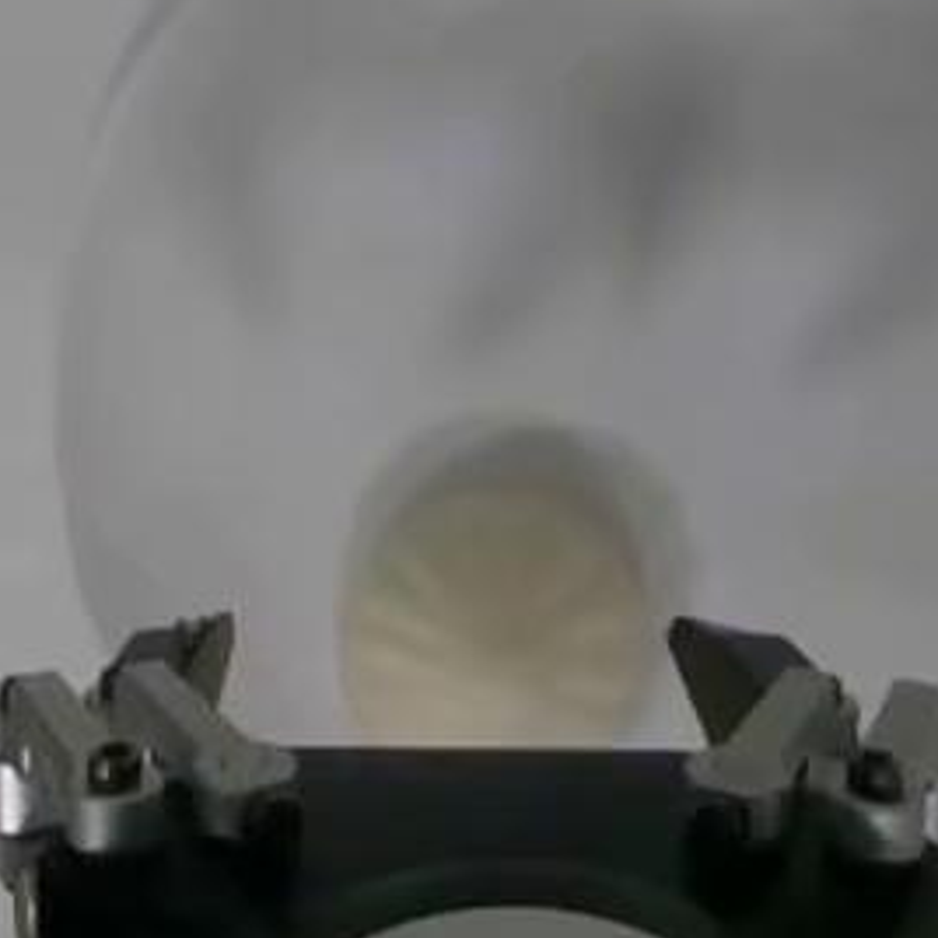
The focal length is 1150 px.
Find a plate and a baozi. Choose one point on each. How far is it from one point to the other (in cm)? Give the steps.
Plate: at (740, 141), depth ≈ 29.2 cm
Baozi: at (495, 593), depth ≈ 28.3 cm
Gap across the image ≈ 13.0 cm
Depth gap = 29.2 − 28.3 = 0.9 cm
Distance = √(gap across the image² + depth gap²) = √(13.0² + 0.9²) = 13.0 cm
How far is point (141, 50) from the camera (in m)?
0.305
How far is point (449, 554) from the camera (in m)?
0.287
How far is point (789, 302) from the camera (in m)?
0.296
